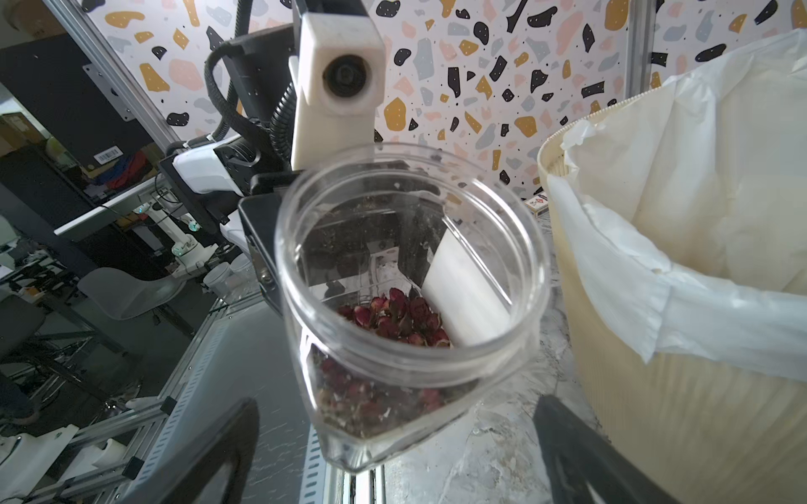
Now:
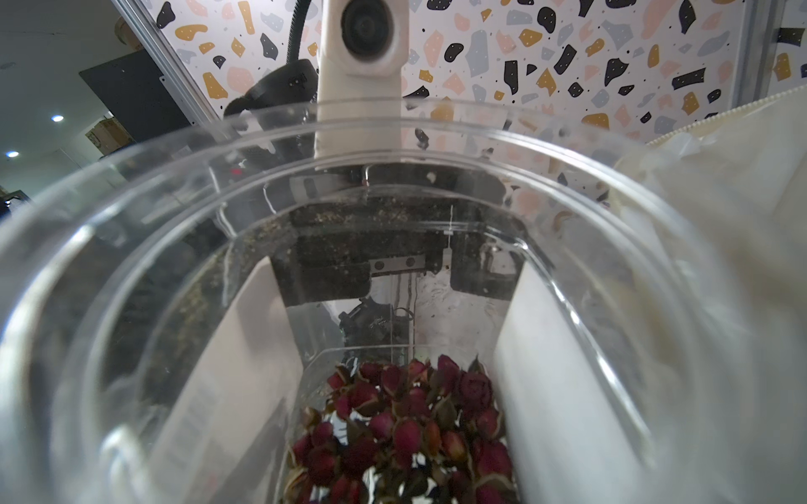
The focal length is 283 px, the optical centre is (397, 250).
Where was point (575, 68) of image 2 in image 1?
[507, 76]
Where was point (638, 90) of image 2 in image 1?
[557, 97]
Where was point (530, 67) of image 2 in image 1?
[469, 74]
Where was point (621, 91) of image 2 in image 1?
[543, 97]
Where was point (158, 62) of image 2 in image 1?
[85, 49]
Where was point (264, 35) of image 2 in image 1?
[210, 29]
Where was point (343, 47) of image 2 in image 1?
moved
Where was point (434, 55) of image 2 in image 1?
[384, 58]
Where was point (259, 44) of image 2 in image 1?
[206, 37]
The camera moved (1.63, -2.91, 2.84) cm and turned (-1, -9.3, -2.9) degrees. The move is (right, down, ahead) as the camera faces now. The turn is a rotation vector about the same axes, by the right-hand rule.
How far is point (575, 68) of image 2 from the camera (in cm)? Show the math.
In image 1: (507, 76)
Lens distortion: small, but non-square pixels can throw off triangulation
Depth by eye ≈ 55.7 cm
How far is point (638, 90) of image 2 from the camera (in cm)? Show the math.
In image 1: (557, 97)
Lens distortion: small, but non-square pixels can throw off triangulation
Depth by eye ≈ 56.3 cm
